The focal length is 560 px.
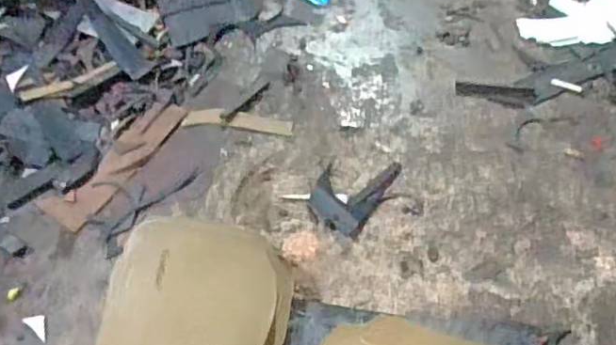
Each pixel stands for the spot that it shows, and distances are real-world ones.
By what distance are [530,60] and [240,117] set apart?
0.476 meters

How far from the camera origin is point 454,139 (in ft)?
2.697

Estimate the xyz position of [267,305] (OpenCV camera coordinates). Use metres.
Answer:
(-0.046, 0.151, 0.621)

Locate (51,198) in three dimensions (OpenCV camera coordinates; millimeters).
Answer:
(-390, 41, 854)

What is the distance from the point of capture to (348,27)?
0.993 metres

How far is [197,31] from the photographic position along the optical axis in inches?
40.28

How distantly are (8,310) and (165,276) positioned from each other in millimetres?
267

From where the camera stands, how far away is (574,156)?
790 mm

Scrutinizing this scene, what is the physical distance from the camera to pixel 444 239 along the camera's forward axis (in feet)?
2.392

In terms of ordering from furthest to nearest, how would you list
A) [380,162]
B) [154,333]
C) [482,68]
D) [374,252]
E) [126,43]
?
1. [126,43]
2. [482,68]
3. [380,162]
4. [374,252]
5. [154,333]

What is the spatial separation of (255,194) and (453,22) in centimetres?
48.9

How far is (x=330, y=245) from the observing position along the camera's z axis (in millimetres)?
737

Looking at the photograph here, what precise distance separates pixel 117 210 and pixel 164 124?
16.3cm

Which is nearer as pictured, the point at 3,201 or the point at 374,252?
the point at 374,252

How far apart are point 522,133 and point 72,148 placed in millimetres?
690

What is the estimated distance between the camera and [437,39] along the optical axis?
0.968 metres

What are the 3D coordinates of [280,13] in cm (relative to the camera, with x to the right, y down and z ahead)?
(-4.9, -28.0, 101.0)

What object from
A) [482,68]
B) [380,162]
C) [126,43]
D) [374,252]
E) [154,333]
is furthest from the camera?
[126,43]

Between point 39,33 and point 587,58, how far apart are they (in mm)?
950

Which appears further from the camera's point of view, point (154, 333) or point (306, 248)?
point (306, 248)

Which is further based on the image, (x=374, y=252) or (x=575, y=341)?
(x=374, y=252)

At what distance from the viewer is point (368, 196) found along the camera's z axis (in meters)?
0.770

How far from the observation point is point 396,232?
739 mm
